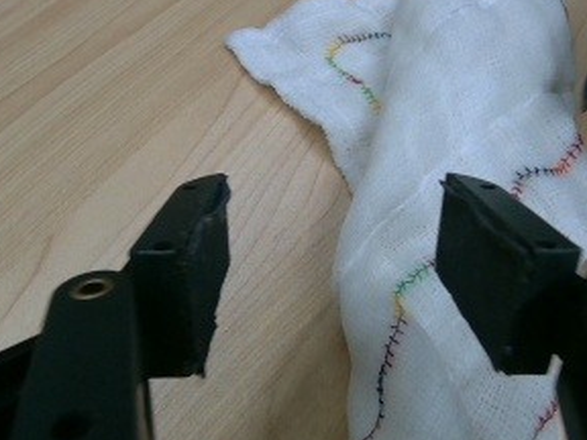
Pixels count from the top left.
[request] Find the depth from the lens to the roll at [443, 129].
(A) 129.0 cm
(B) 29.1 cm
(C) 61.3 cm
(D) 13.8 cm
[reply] (D)
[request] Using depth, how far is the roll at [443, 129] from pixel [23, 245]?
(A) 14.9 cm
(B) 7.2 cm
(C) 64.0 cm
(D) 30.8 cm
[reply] (A)
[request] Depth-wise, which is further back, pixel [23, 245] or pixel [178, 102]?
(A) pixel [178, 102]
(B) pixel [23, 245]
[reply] (A)
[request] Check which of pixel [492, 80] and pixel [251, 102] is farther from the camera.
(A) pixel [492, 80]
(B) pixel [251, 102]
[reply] (B)
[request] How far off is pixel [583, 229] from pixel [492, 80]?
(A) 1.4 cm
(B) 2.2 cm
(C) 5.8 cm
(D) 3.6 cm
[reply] (C)
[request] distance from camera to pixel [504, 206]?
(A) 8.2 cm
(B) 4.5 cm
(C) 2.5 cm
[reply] (A)
